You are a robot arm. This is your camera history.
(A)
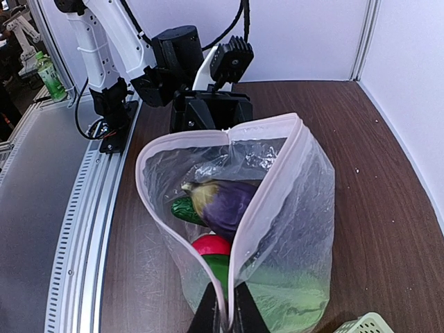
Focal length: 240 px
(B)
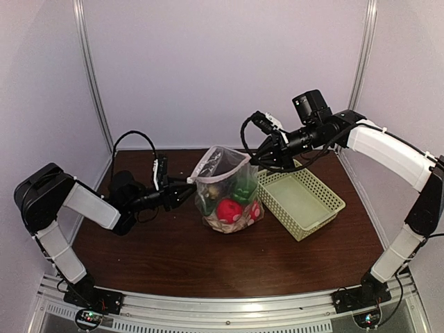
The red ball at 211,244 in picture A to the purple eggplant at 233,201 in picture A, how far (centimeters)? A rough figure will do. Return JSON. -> {"value_cm": 5}
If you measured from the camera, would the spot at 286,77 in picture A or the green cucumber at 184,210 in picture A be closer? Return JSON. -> {"value": "green cucumber at 184,210 in picture A"}
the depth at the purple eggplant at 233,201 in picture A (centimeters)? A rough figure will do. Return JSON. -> {"value_cm": 19}
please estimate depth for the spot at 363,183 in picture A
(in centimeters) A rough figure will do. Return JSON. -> {"value_cm": 45}
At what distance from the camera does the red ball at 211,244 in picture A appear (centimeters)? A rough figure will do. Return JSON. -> {"value_cm": 21}
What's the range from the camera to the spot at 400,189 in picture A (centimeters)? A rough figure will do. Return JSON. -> {"value_cm": 43}
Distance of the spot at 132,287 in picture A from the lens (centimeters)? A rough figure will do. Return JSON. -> {"value_cm": 35}
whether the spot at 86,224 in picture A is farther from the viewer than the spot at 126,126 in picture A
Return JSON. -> {"value": false}
